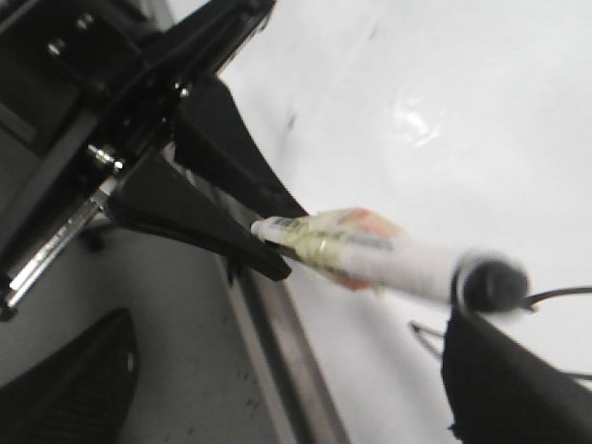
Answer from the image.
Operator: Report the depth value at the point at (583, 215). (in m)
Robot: Approximately 0.211 metres.
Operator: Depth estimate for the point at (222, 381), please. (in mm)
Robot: Approximately 1128 millimetres.
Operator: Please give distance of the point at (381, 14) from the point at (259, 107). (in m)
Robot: Approximately 0.108 metres.
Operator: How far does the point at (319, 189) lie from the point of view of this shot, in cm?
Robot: Approximately 30.3 centimetres.
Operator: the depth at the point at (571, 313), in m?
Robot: Approximately 0.209 metres.
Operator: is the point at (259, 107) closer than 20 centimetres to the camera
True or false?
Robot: False.
